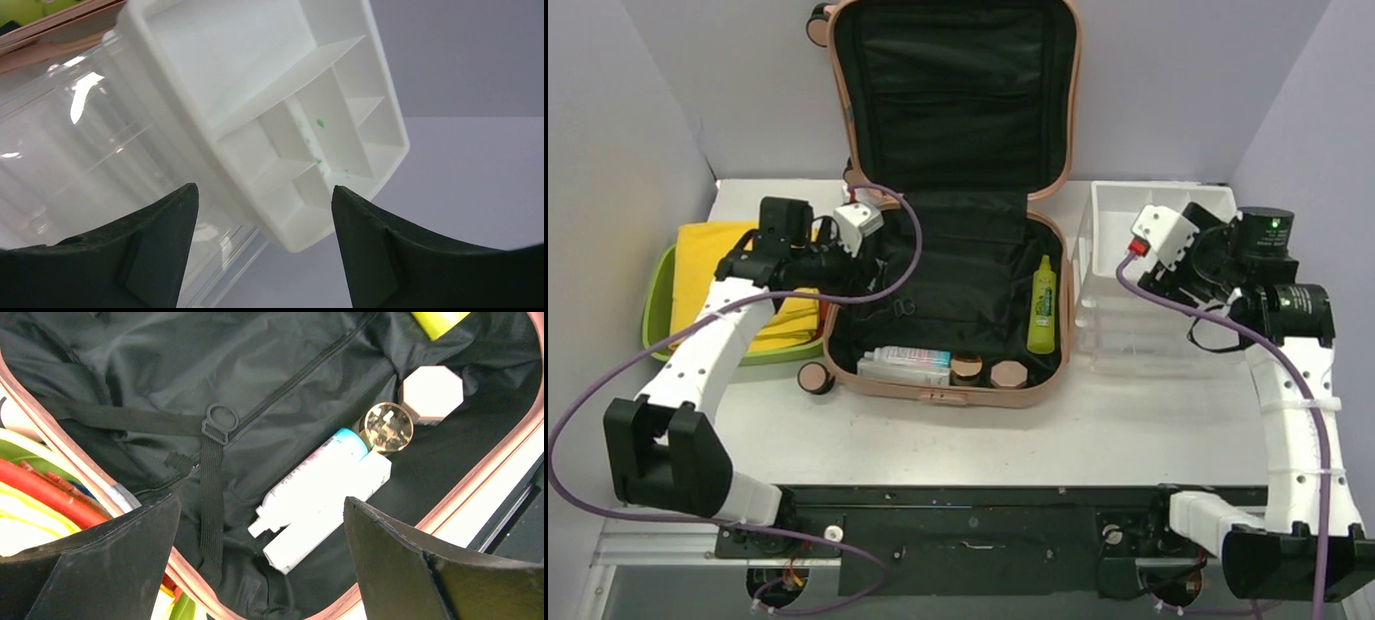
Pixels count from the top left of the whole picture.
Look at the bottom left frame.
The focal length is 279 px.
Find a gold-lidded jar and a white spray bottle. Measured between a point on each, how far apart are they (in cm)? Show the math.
Gold-lidded jar: at (387, 427), depth ≈ 30.5 cm
White spray bottle: at (308, 481), depth ≈ 29.9 cm
Offset across the image ≈ 10.6 cm
Depth offset = 30.5 - 29.9 = 0.6 cm
Straight-line distance = sqrt(offset across the image^2 + depth offset^2) = sqrt(10.6^2 + 0.6^2) = 10.6 cm
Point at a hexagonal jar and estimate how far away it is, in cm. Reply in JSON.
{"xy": [433, 393], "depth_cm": 32.1}
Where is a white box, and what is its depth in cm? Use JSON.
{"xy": [333, 517], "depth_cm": 29.5}
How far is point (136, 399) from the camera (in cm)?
29.6
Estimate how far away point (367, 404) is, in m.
0.331
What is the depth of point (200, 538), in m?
0.279
